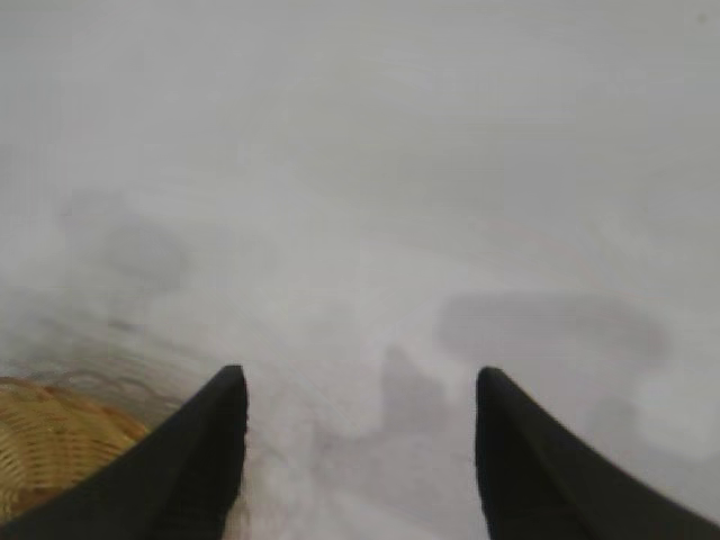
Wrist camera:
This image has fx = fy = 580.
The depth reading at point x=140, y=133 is 12.9 in.
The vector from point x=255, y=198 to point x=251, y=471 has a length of 5.1 in.
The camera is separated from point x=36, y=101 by 14.1 in.
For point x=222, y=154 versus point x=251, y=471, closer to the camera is point x=251, y=471.
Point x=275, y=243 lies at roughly 11.2 in from the camera.
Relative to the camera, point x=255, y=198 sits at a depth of 11.6 in.
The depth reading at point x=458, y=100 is 11.0 in.
